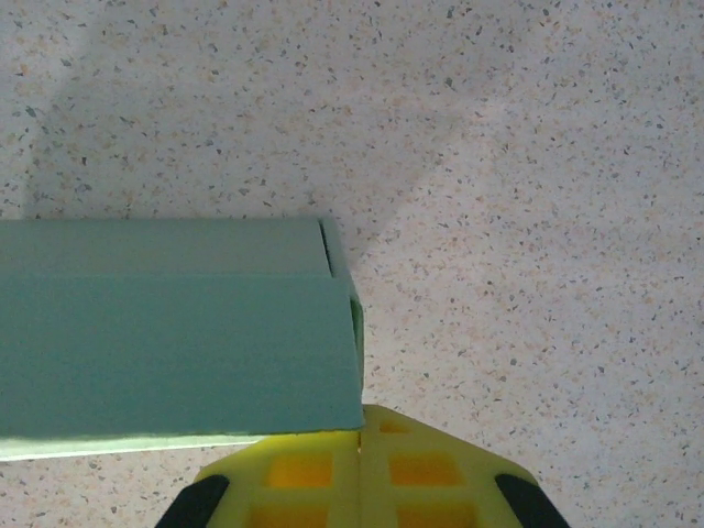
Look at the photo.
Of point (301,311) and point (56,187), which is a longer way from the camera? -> Point (56,187)
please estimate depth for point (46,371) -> 8.3 cm
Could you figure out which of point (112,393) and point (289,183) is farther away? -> Point (289,183)
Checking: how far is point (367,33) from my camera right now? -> 20.0 cm
